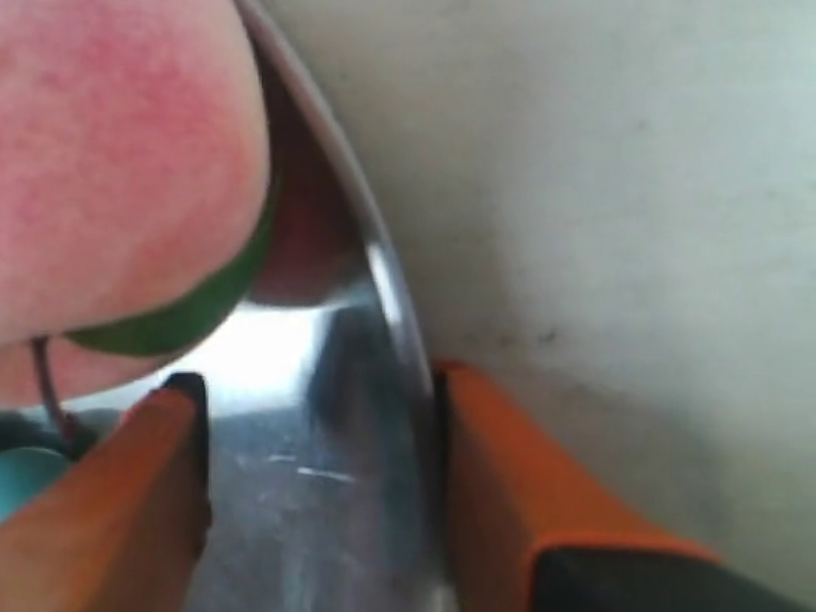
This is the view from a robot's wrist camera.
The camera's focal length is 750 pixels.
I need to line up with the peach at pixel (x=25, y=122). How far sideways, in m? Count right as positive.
-0.031
